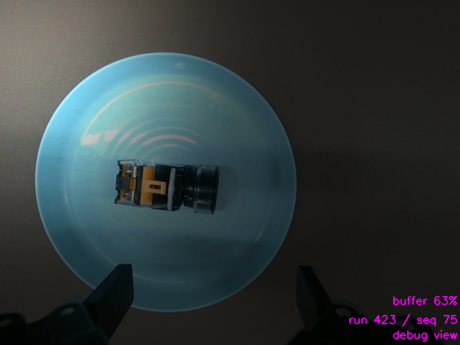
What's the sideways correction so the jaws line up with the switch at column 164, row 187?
Left 33 mm
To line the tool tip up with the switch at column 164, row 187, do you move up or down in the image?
Up
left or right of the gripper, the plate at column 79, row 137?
Left
